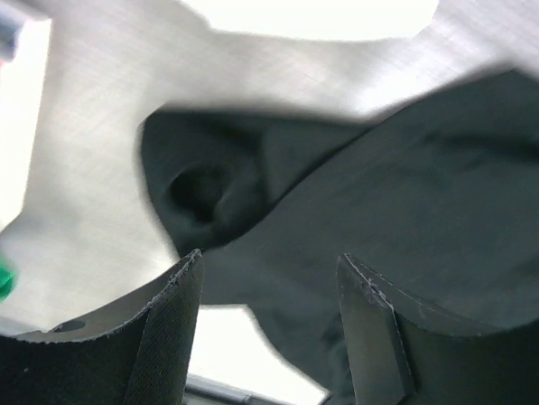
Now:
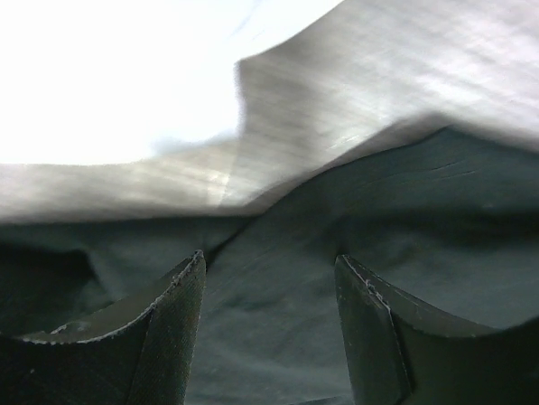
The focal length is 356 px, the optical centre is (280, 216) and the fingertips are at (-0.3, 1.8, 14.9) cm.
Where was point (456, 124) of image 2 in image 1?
[521, 67]
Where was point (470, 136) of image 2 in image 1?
[528, 79]
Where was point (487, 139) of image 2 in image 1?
out of view
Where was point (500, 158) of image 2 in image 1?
out of view
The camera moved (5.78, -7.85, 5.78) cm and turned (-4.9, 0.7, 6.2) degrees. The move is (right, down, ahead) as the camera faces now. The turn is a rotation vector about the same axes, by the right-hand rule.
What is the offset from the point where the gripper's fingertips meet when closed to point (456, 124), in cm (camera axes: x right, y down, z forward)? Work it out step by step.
Same point in image 1: (521, 67)
Lens distortion: small
With the camera's turn undone = (521, 67) rotated by (4.9, -0.7, -6.2) degrees = (505, 5)
Shift in y = 5 - 124 = -119 px
Pixels from centre = 5 - 216 = -211 px
Depth = (focal length × move down - pixels from centre × move ahead) / shift = (356 × (-7.85) - (-211) × 5.78) / (-119) = (-2794.6 - (-1219.58)) / (-119) = -1575.02 / (-119) = 13.2 cm
Right of the camera = (x - centre x) × depth / focal length = (456 - 280) × 13.2 / 356 = 6.5 cm
Down from the camera = (y - centre y) × depth / focal length = (124 - 216) × 13.2 / 356 = -3.4 cm
From the fingertips = (right, down, depth) - fingertips = (6.5, -3.4, 13.2) - (-0.3, 1.8, 14.9) = (6.8, -5.2, -1.7) cm
Between the fingers? no
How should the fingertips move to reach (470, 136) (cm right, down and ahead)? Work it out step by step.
Same point in image 1: (528, 79)
Lens distortion: small
With the camera's turn undone = (528, 79) rotated by (4.9, -0.7, -6.2) degrees = (513, 17)
Shift in y = 17 - 136 = -119 px
Pixels from centre = 17 - 216 = -199 px
Depth = (focal length × move down - pixels from centre × move ahead) / shift = (356 × (-7.85) - (-199) × 5.78) / (-119) = (-2794.6 - (-1150.22)) / (-119) = -1644.38 / (-119) = 13.8 cm
Right of the camera = (x - centre x) × depth / focal length = (470 - 280) × 13.8 / 356 = 7.4 cm
Down from the camera = (y - centre y) × depth / focal length = (136 - 216) × 13.8 / 356 = -3.1 cm
From the fingertips = (right, down, depth) - fingertips = (7.4, -3.1, 13.8) - (-0.3, 1.8, 14.9) = (7.7, -4.9, -1.1) cm
Between the fingers? no
